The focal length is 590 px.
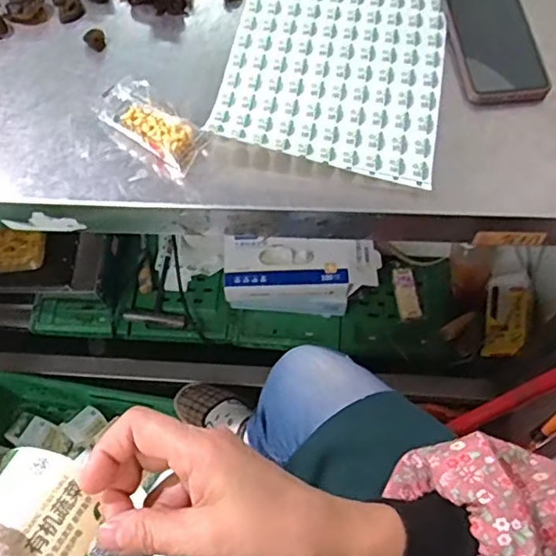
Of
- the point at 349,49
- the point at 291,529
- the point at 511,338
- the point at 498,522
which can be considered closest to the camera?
the point at 291,529

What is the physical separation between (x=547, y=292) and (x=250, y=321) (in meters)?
0.514

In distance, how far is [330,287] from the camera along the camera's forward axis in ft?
3.366

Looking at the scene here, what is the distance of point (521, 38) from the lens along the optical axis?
24.10 inches

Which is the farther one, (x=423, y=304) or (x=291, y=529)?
(x=423, y=304)

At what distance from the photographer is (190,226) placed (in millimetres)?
562

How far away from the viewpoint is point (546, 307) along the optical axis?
1062 mm

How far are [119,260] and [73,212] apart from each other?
1.846 feet

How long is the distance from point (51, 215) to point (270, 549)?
0.411m

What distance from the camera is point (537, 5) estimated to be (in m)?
0.612

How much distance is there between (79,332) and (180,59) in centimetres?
65.3

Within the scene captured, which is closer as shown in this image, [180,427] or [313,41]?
[180,427]

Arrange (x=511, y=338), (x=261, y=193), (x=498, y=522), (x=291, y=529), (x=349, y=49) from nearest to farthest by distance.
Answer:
(x=291, y=529), (x=498, y=522), (x=261, y=193), (x=349, y=49), (x=511, y=338)

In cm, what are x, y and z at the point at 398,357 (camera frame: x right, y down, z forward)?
(21.6, 14.9, 108.6)

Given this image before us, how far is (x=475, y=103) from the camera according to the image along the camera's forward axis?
0.574 meters

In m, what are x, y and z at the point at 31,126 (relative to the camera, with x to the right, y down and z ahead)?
(-0.246, -0.149, 0.576)

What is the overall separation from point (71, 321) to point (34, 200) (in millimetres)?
618

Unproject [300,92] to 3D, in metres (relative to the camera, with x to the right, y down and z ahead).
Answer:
(0.020, -0.179, 0.588)

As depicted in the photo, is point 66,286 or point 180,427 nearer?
point 180,427

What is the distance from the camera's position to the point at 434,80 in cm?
58.9

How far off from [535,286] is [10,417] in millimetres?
1050

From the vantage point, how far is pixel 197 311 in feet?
3.641

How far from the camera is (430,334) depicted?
1077 mm
